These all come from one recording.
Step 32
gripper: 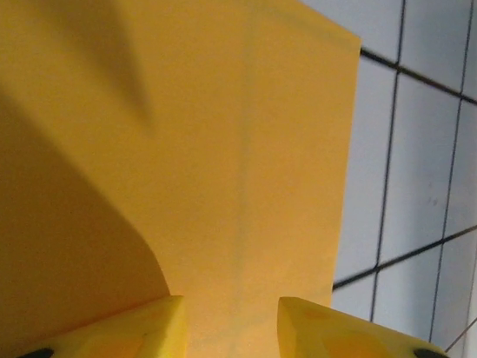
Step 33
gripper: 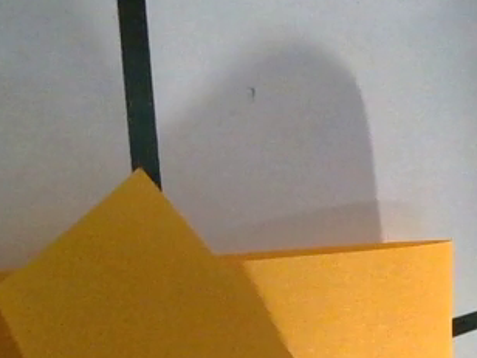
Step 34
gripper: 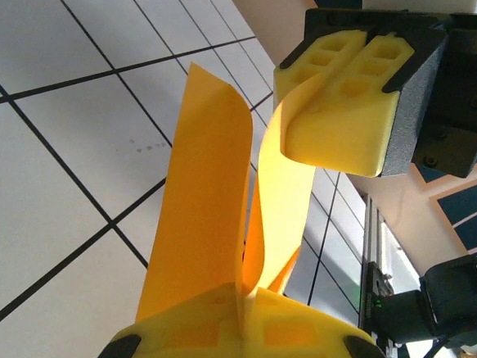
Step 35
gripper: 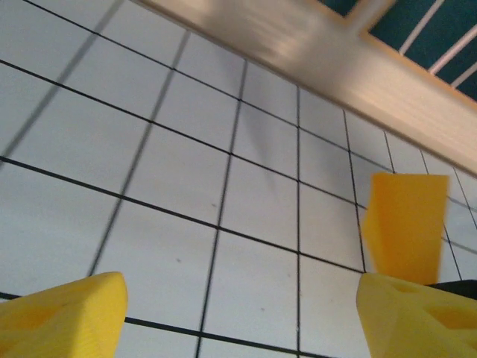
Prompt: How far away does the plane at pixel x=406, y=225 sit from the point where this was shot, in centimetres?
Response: 25.3

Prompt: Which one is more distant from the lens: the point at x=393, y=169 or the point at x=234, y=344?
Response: point at x=393, y=169

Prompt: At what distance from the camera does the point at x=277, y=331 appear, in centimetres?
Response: 27.9

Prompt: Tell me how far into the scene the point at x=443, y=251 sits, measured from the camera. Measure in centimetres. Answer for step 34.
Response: 71.8

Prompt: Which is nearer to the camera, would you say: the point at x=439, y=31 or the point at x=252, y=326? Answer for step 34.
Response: point at x=252, y=326

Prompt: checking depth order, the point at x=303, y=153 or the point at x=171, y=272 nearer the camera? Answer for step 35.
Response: point at x=171, y=272

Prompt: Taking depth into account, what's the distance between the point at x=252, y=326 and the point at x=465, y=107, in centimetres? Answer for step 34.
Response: 13.9

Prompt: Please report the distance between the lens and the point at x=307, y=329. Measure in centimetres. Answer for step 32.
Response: 7.1

